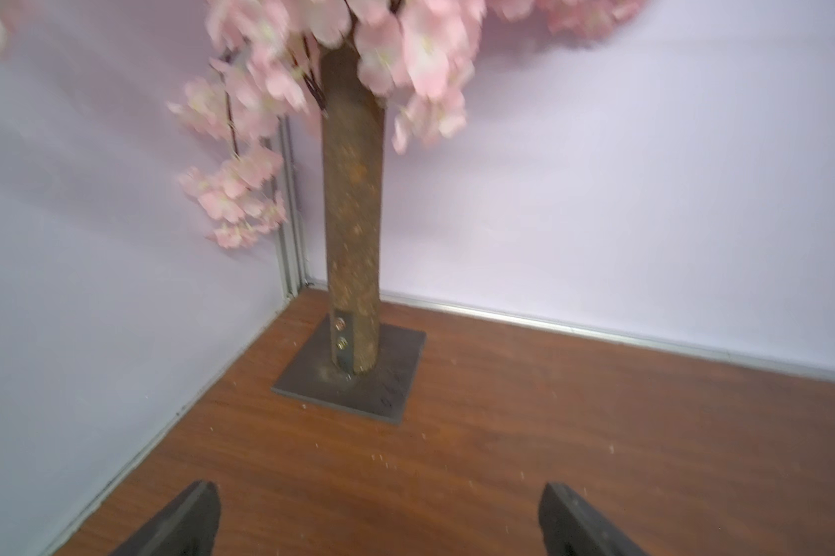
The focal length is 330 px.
What does the tree trunk measure across? Tell me briefly.
Answer:
I'd estimate 4.8 centimetres.
In the real world, how long is the tree trunk? Tell me briefly.
Answer:
It's about 27.2 centimetres long.
The dark base plate and the tree trunk: which of them is farther from the lens? Tell me briefly.
Answer:
It's the dark base plate.
How far is the dark base plate at pixel [372, 395] away from the tree trunk at pixel [352, 122]? Tell me briefly.
Answer:
Approximately 23.4 centimetres.
